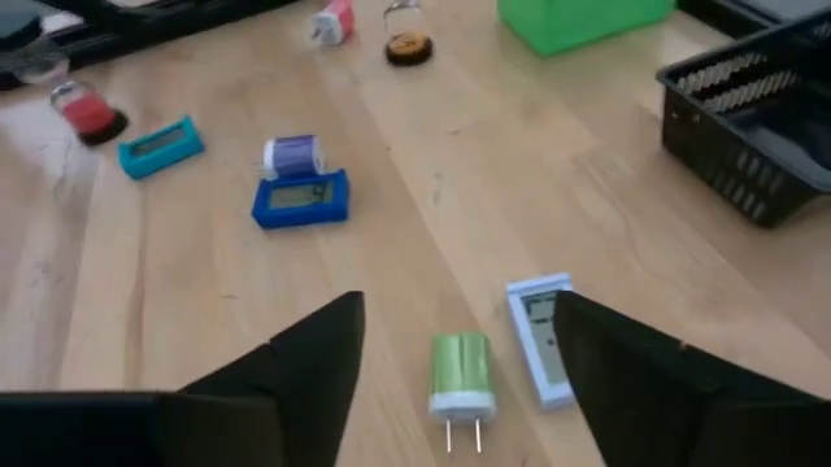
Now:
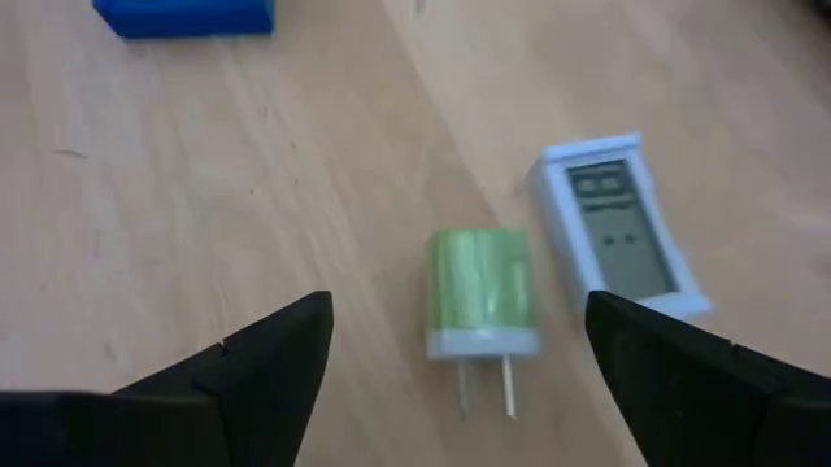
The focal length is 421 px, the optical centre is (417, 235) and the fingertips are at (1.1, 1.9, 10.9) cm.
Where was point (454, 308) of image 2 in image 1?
[442, 379]
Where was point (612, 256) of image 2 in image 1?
[551, 352]
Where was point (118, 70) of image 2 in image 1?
[259, 248]
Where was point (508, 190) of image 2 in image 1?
[491, 313]
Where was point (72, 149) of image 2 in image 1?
[231, 295]
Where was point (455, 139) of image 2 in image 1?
[456, 280]
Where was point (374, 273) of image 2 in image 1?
[400, 359]
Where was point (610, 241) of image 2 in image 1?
[551, 343]
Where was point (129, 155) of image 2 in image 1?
[261, 296]
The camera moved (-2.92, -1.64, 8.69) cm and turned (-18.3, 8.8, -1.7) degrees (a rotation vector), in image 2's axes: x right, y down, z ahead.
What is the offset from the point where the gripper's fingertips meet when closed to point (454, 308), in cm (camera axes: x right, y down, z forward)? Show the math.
In image 1: (442, 379)
Lens distortion: small
With the camera's turn undone = (442, 379) rotated by (18.3, -8.8, 1.7) degrees = (375, 239)
Parallax in x = 375 − 454 = -79 px
Pixels from centre = 375 − 417 = -42 px
Depth = (focal length × move right − pixels from centre × move ahead) / parallax = (421 × (-2.92) − (-42) × 8.69) / (-79) = (-1229.32 − (-364.98)) / (-79) = -864.34 / (-79) = 10.9 cm
Right of the camera = (x − centre x) × depth / focal length = (454 − 417) × 10.9 / 421 = 1.0 cm
Down from the camera = (y − centre y) × depth / focal length = (308 − 235) × 10.9 / 421 = 1.9 cm
Offset = (right, down, depth) − fingertips = (1.0, 1.9, 10.9) − (1.1, 1.9, 10.9) = (-0.1, 0.0, 0.0) cm
Between the fingers? yes
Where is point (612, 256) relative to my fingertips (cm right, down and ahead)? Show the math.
In image 1: (551, 352)
Lens distortion: small
With the camera's turn undone = (551, 352) rotated by (18.3, -8.8, 1.7) degrees = (477, 216)
Parallax in x = 477 − 612 = -135 px
Pixels from centre = 477 − 417 = 60 px
Depth = (focal length × move right − pixels from centre × move ahead) / parallax = (421 × (-2.92) − 60 × 8.69) / (-135) = (-1229.32 − 521.4) / (-135) = -1750.72 / (-135) = 13.0 cm
Right of the camera = (x − centre x) × depth / focal length = (612 − 417) × 13.0 / 421 = 6.0 cm
Down from the camera = (y − centre y) × depth / focal length = (256 − 235) × 13.0 / 421 = 0.6 cm
Offset = (right, down, depth) − fingertips = (6.0, 0.6, 13.0) − (1.1, 1.9, 10.9) = (4.9, -1.3, 2.1) cm
Between the fingers? no
